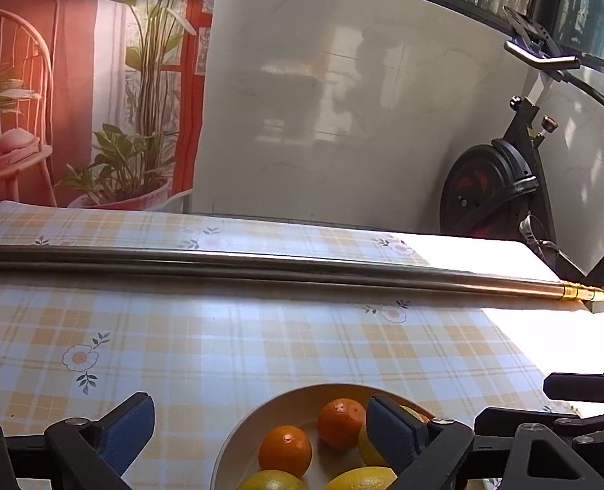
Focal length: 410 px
Say the depth of the point at [516, 326]. (in millimetres)
Answer:
Roughly 483 millimetres.
what is distance of the point at [408, 41] to the camera
(in millimetres)
Answer:
Roughly 1382 millimetres.
camera to the point at [256, 200] longer than camera to the point at [33, 453]? True or false?
Answer:
True.
Report the depth value at the point at [48, 25]. (in millimetres)
Answer:
Roughly 666 millimetres.
Report the depth value at the point at [64, 407]. (in millimetres)
Answer:
Roughly 257 millimetres.
Could you work out the distance between the point at [33, 453] and the point at [516, 326]? (in millimetres)
Answer:
Roughly 538 millimetres.
please estimate depth for the point at [327, 159]
(in millimetres)
Answer:
Roughly 1578 millimetres.
